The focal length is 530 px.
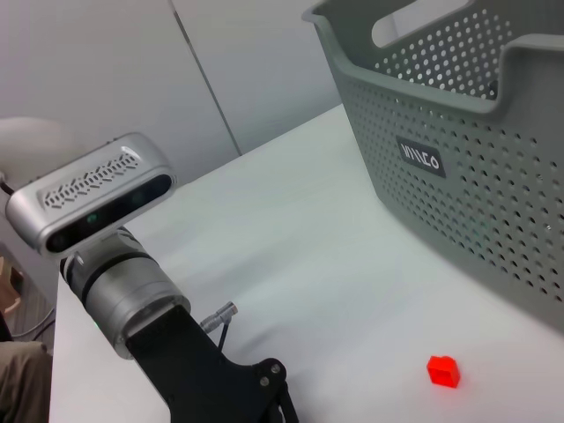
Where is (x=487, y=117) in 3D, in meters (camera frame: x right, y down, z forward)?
(0.104, -0.050, 0.279)

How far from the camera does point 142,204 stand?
0.338 m

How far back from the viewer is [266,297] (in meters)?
0.490

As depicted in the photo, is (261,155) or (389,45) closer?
(389,45)

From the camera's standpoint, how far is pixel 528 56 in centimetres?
22.9

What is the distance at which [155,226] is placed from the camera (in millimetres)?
721

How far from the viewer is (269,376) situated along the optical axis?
0.320 metres

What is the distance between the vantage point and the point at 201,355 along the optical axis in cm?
32.5

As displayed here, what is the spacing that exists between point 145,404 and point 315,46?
0.616 metres

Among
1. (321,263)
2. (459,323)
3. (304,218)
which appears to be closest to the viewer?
(459,323)

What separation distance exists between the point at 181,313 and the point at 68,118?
55.8cm

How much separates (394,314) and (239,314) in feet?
0.482

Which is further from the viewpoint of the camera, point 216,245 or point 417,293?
point 216,245

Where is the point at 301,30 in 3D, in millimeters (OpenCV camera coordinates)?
(22, -287, 837)

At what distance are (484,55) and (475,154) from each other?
0.978 feet

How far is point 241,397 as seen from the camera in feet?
1.000

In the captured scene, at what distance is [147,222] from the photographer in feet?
2.429

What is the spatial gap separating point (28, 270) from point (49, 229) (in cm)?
68.7

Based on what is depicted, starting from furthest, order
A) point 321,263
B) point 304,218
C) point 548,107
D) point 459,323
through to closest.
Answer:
1. point 304,218
2. point 321,263
3. point 459,323
4. point 548,107

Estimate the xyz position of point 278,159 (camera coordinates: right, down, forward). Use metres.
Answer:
(-0.012, -0.078, 0.753)

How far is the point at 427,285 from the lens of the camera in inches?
16.62

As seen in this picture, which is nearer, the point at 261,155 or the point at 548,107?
the point at 548,107

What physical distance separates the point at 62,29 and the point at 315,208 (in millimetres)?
452
